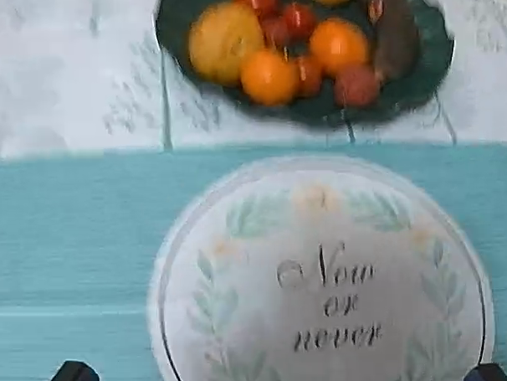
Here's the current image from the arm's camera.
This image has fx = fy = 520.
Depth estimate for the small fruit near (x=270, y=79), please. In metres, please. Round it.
The depth is 0.32 metres.
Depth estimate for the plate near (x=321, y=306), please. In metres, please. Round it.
The depth is 0.29 metres.
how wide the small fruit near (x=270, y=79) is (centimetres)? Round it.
Approximately 4 centimetres.
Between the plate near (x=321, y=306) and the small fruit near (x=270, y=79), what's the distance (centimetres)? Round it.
About 15 centimetres apart.
